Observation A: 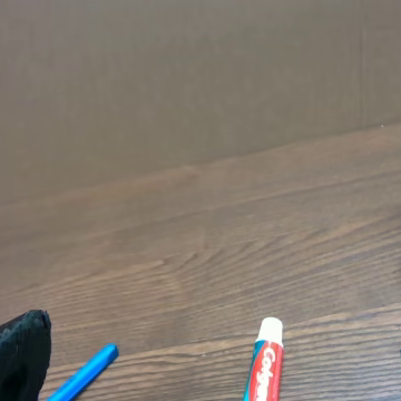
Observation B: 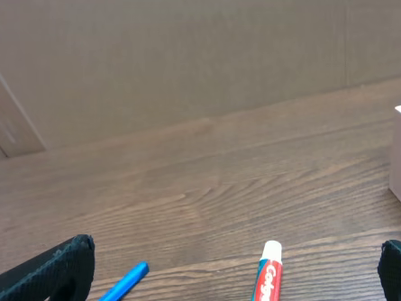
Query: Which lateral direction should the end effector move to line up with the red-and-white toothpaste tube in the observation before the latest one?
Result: right
